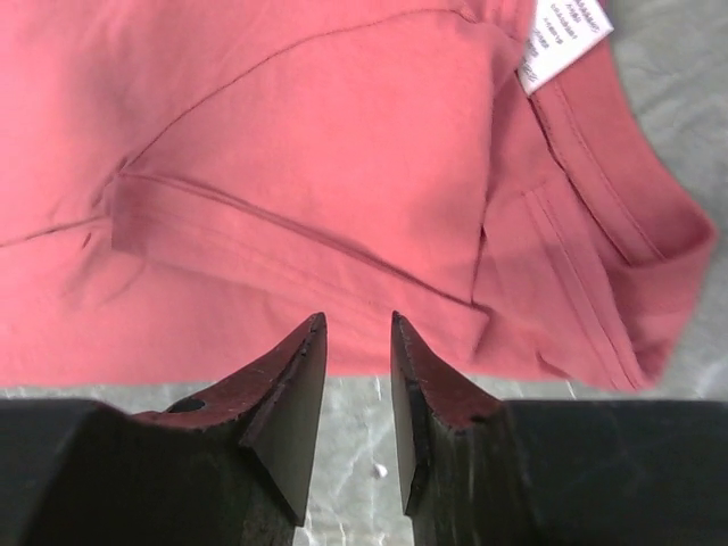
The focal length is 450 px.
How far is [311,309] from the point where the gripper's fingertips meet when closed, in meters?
0.083

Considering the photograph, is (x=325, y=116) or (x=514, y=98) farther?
(x=325, y=116)

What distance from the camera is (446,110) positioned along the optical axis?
0.163 metres

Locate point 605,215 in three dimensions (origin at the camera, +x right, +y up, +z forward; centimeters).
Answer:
(8.9, 2.1, 17.0)

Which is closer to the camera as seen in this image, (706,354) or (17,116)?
(706,354)

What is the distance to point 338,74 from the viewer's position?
178mm

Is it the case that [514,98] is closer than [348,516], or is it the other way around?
[514,98]

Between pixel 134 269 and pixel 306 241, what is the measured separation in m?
0.138

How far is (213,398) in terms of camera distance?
0.080 metres

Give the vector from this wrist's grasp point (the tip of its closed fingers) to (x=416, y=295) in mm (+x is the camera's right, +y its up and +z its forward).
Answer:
(25, 8, 50)

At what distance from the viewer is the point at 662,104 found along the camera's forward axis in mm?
156

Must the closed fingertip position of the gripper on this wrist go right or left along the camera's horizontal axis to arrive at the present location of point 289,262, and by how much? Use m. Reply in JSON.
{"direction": "left", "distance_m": 0.036}

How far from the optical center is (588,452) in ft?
0.104

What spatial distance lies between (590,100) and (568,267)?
0.201ft

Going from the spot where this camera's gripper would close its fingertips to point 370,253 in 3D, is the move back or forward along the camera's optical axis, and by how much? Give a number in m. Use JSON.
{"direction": "forward", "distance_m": 0.056}

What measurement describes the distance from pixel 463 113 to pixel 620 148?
60 mm

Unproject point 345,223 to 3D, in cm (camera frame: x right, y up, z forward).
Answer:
(-1.3, 2.2, 20.7)

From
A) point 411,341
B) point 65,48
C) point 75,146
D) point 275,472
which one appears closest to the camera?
point 275,472

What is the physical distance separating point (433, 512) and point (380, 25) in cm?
15.8

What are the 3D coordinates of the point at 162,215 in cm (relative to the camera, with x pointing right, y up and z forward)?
(-11.8, 3.1, 24.9)

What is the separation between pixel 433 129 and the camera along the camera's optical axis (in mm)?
168

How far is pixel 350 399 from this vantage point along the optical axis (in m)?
0.251

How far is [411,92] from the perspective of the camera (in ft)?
0.547

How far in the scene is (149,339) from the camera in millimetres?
298

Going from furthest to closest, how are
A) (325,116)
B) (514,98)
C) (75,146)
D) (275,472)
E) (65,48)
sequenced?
1. (75,146)
2. (65,48)
3. (325,116)
4. (514,98)
5. (275,472)

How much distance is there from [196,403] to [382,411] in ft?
0.587

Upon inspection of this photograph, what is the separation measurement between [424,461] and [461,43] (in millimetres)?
137
